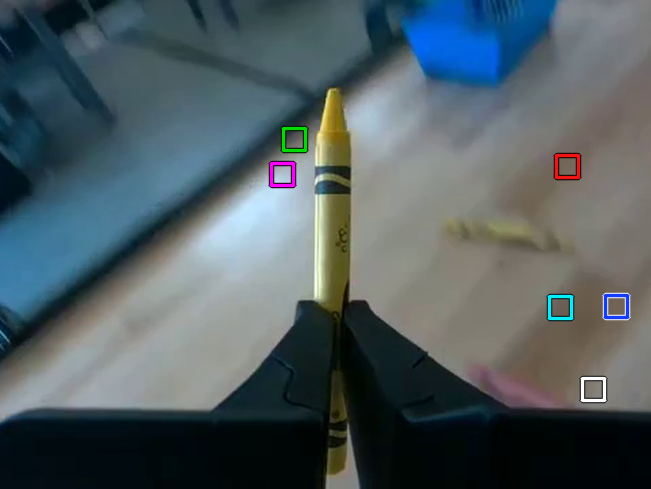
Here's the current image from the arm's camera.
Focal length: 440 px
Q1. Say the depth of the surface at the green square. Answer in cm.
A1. 50.0 centimeters

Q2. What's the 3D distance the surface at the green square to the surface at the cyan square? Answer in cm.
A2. 32.3 centimeters

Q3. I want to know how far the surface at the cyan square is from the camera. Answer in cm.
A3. 28.9 centimeters

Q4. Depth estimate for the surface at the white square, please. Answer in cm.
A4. 25.3 centimeters

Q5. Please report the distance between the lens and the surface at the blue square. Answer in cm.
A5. 28.0 centimeters

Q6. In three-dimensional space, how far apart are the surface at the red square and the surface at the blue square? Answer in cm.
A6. 13.4 centimeters

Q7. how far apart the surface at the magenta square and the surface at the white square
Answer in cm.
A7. 32.6 centimeters

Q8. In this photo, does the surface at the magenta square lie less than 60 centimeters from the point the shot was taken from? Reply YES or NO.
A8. YES

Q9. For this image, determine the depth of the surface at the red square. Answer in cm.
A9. 36.6 centimeters

